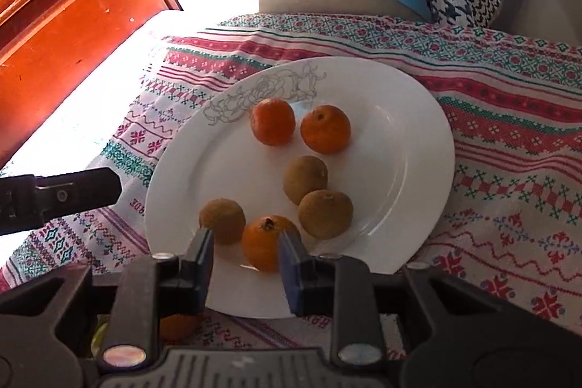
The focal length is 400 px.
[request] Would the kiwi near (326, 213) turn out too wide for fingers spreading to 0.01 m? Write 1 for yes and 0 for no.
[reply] 1
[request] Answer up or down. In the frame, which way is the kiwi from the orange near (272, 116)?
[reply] Down.
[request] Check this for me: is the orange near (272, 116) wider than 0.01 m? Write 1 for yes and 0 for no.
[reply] 1
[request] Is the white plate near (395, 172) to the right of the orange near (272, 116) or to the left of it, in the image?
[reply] Right.
